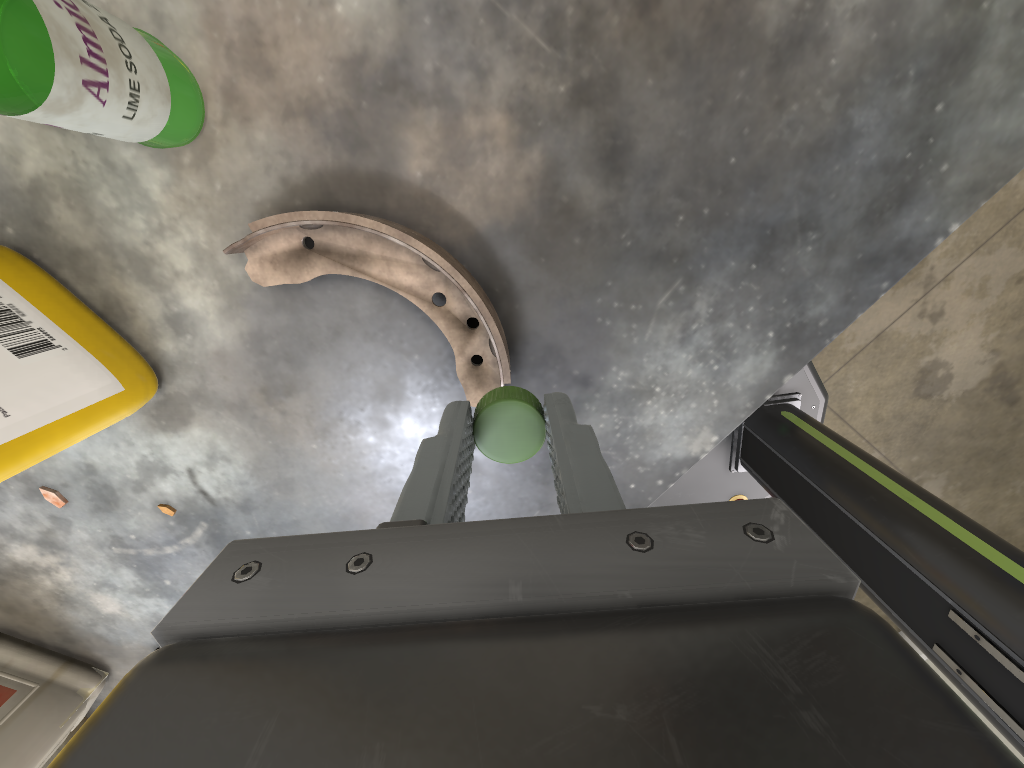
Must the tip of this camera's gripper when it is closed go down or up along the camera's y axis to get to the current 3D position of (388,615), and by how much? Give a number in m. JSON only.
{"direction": "down", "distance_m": 0.021}

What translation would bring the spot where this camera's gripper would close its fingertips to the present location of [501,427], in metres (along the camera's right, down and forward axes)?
(-0.003, 0.004, -0.009)

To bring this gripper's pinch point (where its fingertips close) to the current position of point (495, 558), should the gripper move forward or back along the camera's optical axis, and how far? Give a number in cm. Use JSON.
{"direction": "back", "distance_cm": 9.7}

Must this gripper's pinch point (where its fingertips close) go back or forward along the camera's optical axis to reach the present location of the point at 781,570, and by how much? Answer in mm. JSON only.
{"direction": "back", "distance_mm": 104}

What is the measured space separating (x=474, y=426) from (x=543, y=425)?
0.028 metres

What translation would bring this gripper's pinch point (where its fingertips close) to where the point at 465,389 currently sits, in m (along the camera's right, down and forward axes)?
(-0.029, -0.011, 0.082)

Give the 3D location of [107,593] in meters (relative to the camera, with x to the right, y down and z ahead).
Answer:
(-0.362, 0.187, 0.336)

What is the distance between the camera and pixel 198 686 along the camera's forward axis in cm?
5.0

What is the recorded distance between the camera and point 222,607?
62mm

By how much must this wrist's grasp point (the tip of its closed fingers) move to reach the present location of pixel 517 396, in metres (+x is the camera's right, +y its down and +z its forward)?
(0.004, -0.009, -0.009)

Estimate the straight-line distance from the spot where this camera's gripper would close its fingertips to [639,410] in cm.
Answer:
14.4

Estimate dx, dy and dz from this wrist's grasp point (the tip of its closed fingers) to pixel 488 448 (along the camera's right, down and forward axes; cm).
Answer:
(-0.9, 1.3, -0.5)

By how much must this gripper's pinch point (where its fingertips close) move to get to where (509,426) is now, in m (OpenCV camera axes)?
(0.000, 0.003, -0.009)

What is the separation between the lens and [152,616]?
0.349m

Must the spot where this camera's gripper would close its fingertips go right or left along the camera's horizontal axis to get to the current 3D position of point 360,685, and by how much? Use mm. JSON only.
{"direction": "left", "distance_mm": 18}

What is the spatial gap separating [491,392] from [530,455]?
32mm

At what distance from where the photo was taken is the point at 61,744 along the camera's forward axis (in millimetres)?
389

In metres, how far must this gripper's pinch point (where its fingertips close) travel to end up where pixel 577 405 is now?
0.118

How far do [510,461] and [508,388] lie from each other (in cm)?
3.1

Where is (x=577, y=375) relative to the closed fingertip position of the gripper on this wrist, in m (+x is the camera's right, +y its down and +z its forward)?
(0.047, -0.020, 0.098)
